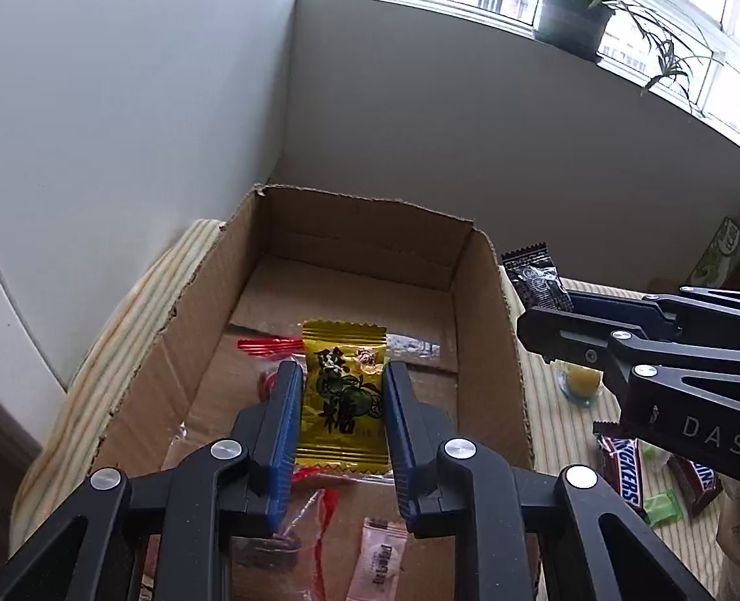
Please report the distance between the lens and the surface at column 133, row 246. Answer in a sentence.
In this image, the depth of the surface at column 133, row 246 is roughly 24.3 cm.
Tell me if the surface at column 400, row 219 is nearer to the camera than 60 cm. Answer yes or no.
Yes
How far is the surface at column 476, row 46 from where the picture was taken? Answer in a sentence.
Along the camera's viewing axis, the surface at column 476, row 46 is 56.0 cm out.
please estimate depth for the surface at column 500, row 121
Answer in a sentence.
Measured from the camera, the surface at column 500, row 121 is 64.8 cm away.
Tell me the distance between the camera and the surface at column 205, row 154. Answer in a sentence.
The surface at column 205, row 154 lies at roughly 34.1 cm from the camera.
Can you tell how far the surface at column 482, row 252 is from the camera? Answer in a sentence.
The surface at column 482, row 252 lies at roughly 26.4 cm from the camera.
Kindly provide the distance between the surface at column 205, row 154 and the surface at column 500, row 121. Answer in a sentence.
Measured in 3D, the distance from the surface at column 205, row 154 to the surface at column 500, row 121 is 53.2 cm.
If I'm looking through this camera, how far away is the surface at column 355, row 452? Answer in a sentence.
In this image, the depth of the surface at column 355, row 452 is roughly 11.1 cm.
